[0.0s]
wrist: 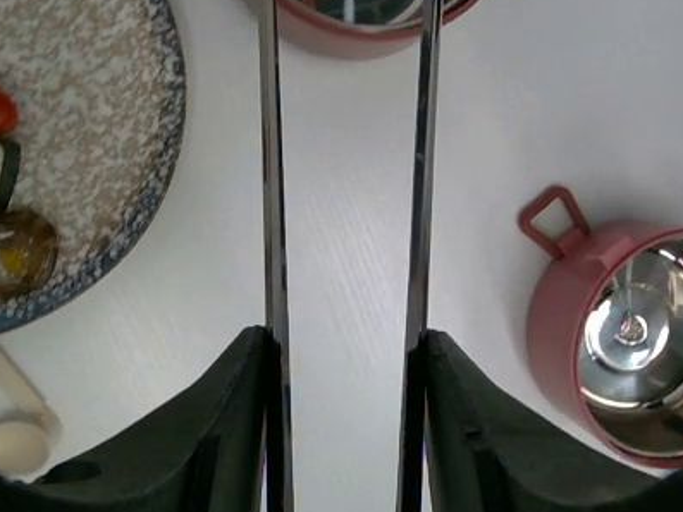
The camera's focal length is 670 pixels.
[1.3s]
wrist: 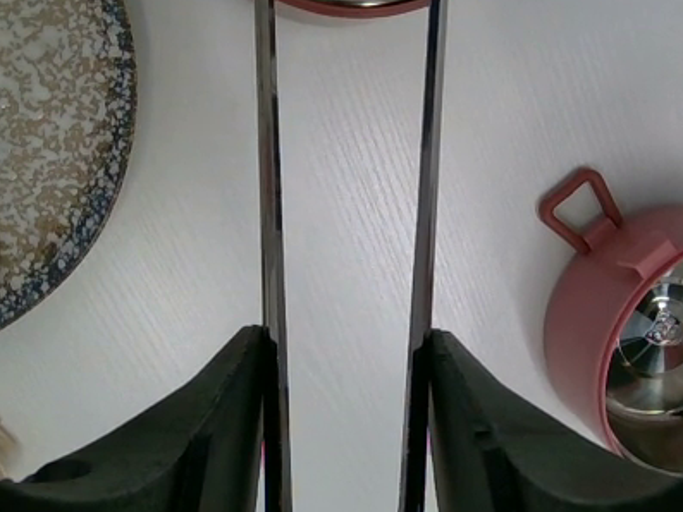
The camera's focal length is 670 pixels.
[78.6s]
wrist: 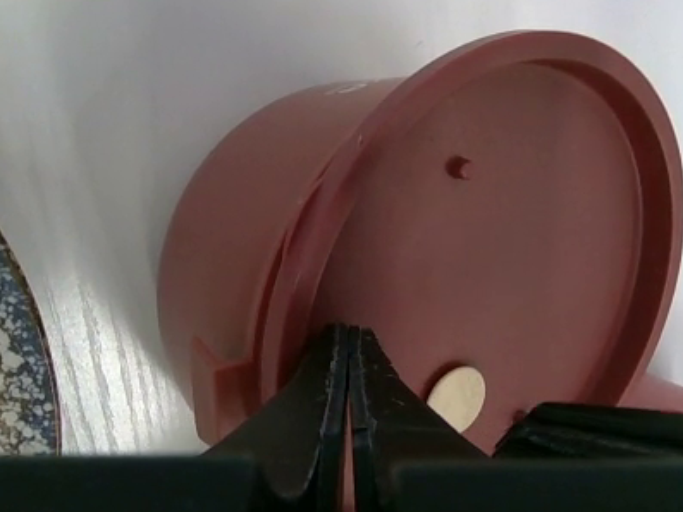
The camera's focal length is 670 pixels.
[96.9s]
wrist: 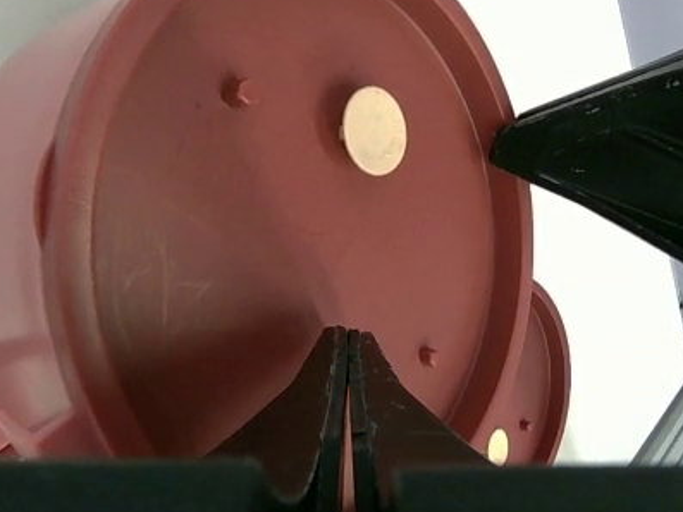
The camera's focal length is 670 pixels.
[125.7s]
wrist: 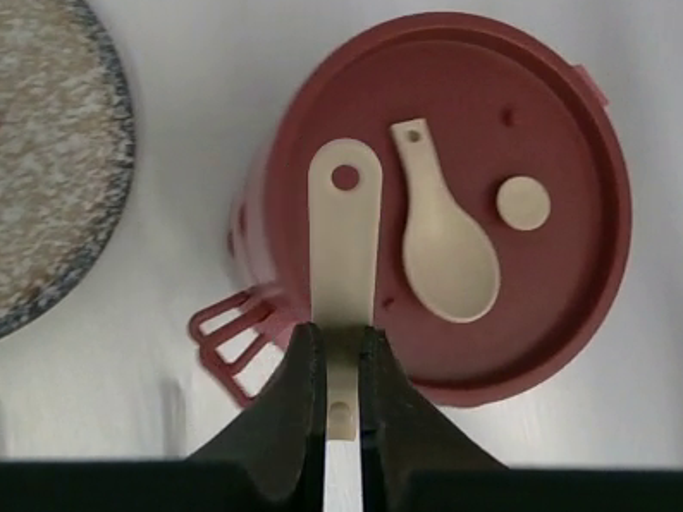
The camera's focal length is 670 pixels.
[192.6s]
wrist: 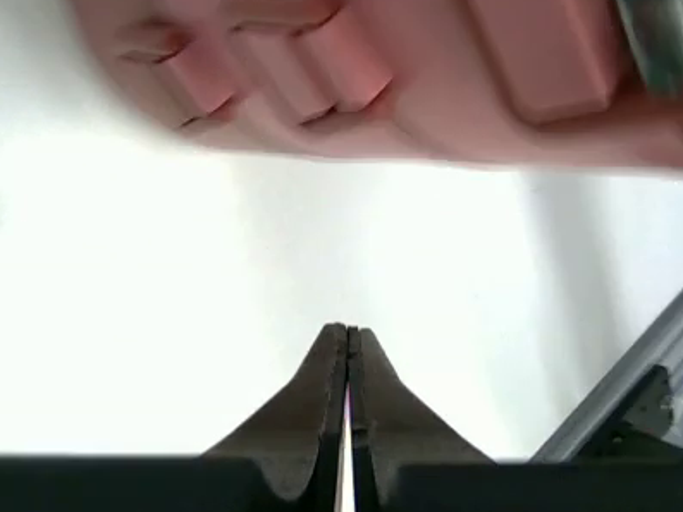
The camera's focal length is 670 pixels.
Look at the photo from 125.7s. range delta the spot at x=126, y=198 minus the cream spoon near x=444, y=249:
178 mm
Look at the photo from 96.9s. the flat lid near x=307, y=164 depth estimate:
153 mm
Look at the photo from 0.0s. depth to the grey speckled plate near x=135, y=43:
373 mm
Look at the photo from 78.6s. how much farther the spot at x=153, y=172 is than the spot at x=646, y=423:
101 mm
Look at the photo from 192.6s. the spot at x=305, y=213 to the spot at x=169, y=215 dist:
72 mm
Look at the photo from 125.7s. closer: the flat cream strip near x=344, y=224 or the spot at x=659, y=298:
The flat cream strip near x=344, y=224
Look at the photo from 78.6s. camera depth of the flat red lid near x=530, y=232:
179 mm
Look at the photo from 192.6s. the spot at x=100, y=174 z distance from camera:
273 mm
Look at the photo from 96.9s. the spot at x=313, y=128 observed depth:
154 mm
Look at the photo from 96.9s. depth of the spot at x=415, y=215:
180 mm
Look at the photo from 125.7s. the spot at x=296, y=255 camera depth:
236 mm
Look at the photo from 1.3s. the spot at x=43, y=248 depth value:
324 mm
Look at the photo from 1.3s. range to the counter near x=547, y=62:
342 mm
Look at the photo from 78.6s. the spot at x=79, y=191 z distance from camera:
209 mm
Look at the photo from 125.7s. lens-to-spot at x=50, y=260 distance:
419 mm
